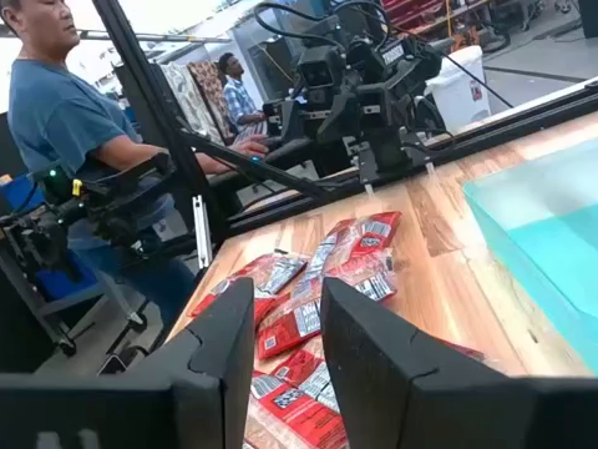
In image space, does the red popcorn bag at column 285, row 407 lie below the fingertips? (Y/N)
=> Y.
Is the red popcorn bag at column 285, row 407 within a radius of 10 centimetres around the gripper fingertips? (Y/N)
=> N.
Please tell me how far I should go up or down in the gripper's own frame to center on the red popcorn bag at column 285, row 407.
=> Down by 17.7 centimetres.
